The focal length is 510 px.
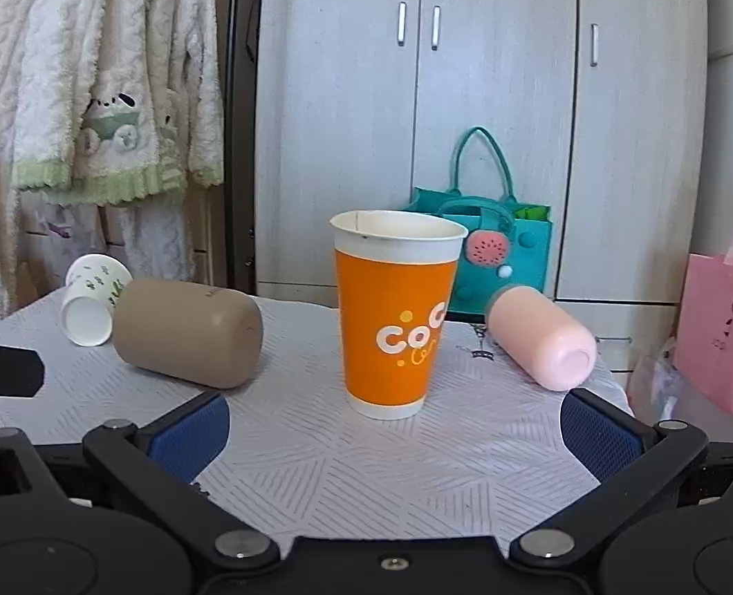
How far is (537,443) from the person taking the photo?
335 millimetres

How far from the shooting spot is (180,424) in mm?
104

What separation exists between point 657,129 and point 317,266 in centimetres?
86.6

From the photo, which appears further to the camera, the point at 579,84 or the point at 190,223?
the point at 190,223

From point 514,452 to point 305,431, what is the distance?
14.1 centimetres

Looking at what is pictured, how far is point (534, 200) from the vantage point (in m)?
1.094

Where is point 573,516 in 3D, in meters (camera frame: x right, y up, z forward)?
(0.028, -0.030, 0.061)

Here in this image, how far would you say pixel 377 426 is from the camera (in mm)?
353

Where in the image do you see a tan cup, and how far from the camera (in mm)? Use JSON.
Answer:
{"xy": [187, 332], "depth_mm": 358}

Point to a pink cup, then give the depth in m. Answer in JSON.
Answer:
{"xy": [542, 341], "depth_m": 0.391}

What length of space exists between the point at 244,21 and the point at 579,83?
92.2 centimetres

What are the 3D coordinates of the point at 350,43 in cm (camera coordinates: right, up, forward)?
(-4.0, 54.9, 102.0)

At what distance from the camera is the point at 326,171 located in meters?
1.114

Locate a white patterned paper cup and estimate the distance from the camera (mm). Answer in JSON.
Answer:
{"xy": [93, 297], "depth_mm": 415}

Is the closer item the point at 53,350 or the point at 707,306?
the point at 53,350

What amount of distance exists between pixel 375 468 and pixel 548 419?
0.144 metres

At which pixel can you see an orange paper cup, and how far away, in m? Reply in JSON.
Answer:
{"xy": [395, 312], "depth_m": 0.326}

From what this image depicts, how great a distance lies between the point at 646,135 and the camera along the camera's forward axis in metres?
1.023

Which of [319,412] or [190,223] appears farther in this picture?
[190,223]

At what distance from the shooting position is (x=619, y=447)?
0.097 m

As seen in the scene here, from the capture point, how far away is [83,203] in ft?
2.661
